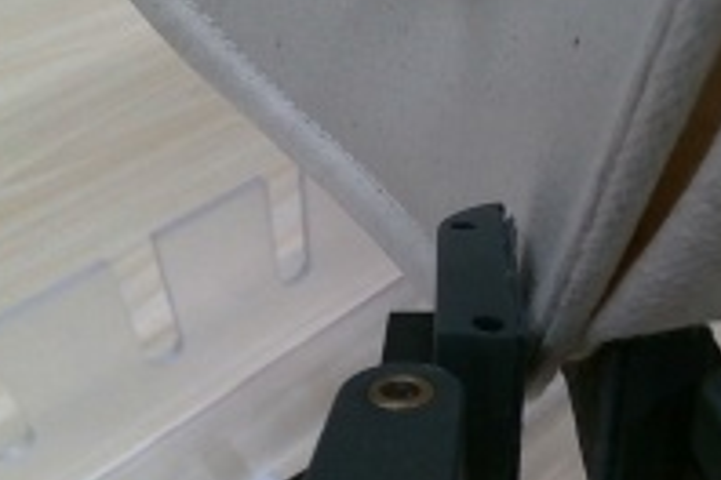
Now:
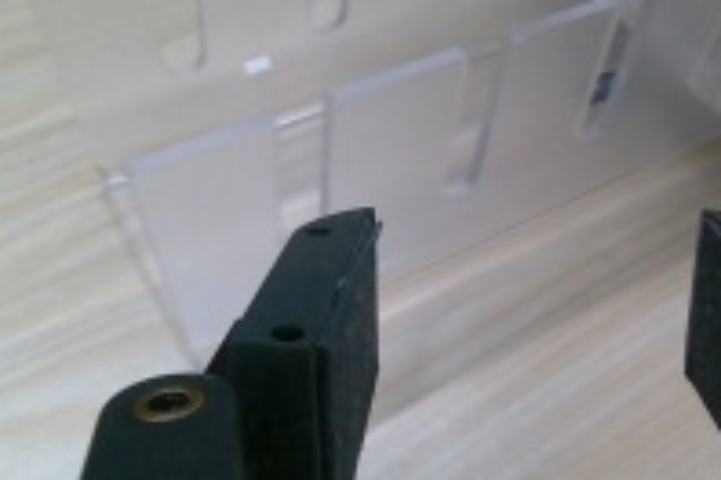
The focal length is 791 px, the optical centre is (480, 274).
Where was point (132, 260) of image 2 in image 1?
out of view
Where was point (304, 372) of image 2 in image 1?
on the gripper
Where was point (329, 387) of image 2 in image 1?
on the gripper
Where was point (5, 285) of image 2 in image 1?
out of view
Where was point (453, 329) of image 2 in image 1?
out of view
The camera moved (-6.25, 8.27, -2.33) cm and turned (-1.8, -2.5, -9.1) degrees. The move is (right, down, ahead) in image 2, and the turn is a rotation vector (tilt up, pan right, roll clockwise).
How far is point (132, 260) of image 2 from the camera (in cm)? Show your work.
Match in image 1: out of view, so can't triangulate
Estimated depth: about 19.2 cm
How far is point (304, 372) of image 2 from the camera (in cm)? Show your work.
Match in image 1: it moves with the camera, so can't triangulate
Estimated depth: about 7.8 cm
